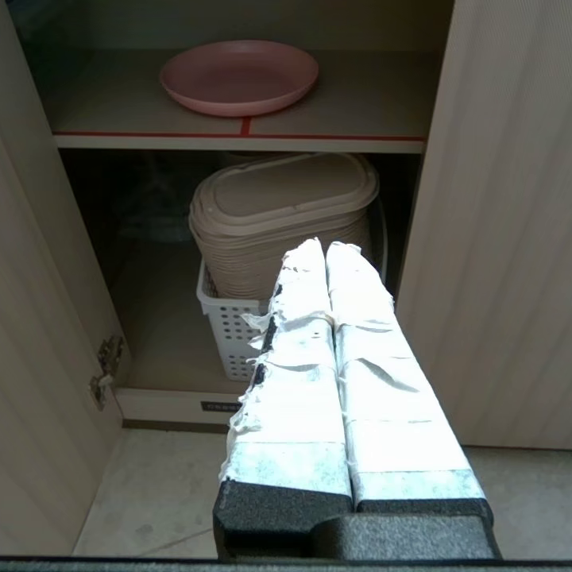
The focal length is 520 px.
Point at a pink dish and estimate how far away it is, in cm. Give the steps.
Position in the image: (239, 77)
Opposite edges: (160, 79), (317, 79)
Span in the image = 317 - 160 = 157 px
Real span ≈ 19.2 cm
Distance from the camera = focal length * real span / span in the image = 520 * 19.2 / 157 = 63.6 cm
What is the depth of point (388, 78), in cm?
66.1
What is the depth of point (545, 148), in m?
0.43
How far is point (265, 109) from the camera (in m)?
0.59
